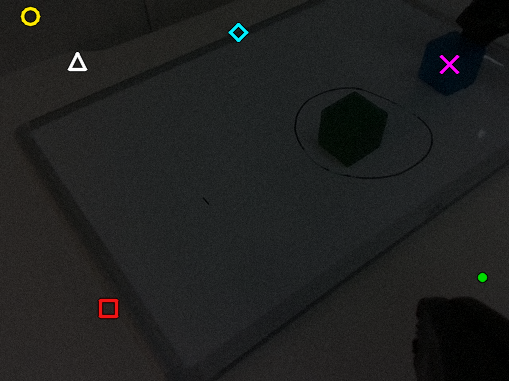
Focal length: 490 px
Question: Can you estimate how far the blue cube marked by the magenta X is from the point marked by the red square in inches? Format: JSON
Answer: {"result_in": 18.1}

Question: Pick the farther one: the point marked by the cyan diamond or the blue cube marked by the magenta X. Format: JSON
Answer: {"result": "point marked by the cyan diamond"}

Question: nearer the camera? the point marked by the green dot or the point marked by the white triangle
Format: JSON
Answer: {"result": "point marked by the green dot"}

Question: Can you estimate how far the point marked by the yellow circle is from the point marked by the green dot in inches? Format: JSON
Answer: {"result_in": 24.4}

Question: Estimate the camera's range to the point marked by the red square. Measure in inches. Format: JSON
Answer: {"result_in": 16.8}

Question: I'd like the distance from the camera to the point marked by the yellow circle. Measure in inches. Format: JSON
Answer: {"result_in": 25.3}

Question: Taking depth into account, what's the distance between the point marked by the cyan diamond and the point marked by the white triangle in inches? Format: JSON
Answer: {"result_in": 9.0}

